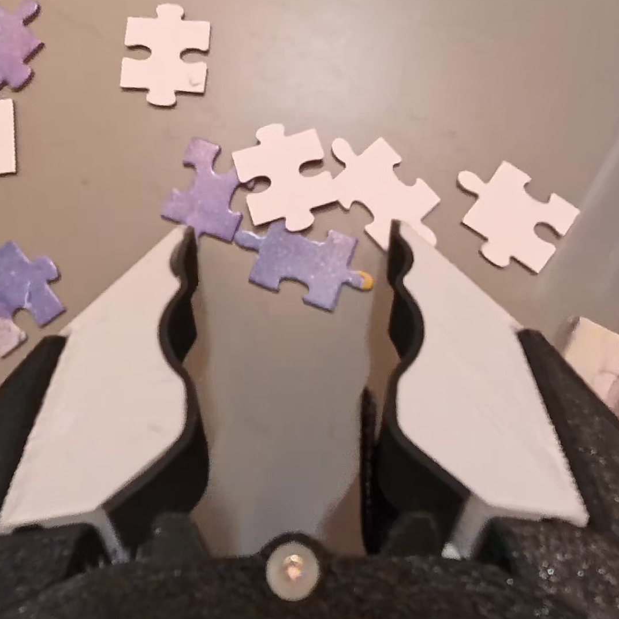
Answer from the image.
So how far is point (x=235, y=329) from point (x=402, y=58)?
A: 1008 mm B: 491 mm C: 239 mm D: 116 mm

D

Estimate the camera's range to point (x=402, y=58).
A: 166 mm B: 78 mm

A

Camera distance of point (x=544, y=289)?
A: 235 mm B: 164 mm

B

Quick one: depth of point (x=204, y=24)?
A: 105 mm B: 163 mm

B

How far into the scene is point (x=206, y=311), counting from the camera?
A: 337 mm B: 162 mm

B

